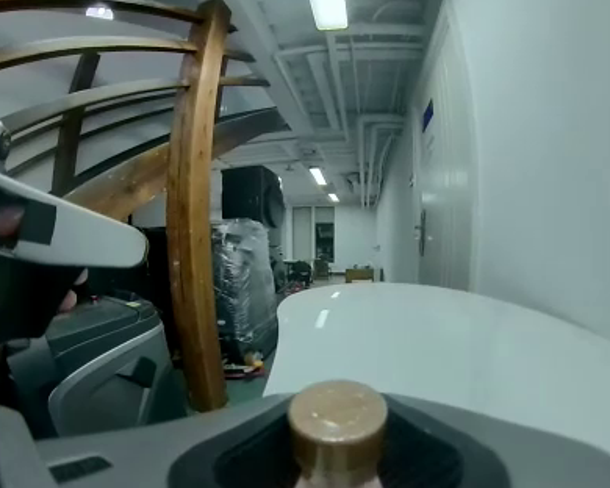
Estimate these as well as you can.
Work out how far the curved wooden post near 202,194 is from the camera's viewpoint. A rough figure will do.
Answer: Approximately 1.1m
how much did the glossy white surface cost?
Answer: Can't tell, the photo doesn't show what it cost.
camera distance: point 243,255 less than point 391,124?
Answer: Yes
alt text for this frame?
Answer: Wide-angle view of an indoor space with a wooden frame on the left, a glossy white surface on the right and exposed ceiling pipes.
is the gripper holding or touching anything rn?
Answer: It looks like a brown, round-topped object is between the gripper's jaws at the bottom of the view, though actual contact isn't clear.
